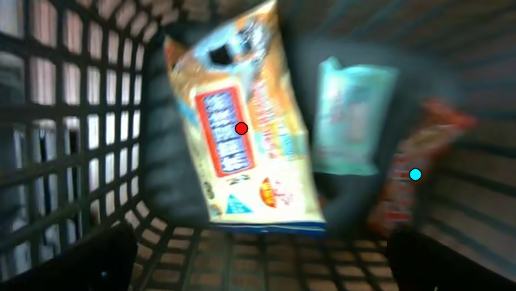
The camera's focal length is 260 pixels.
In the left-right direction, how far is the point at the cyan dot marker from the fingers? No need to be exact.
0.19 m right
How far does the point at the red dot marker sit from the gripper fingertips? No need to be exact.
about 0.16 m
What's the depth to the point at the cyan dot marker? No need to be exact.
about 0.31 m
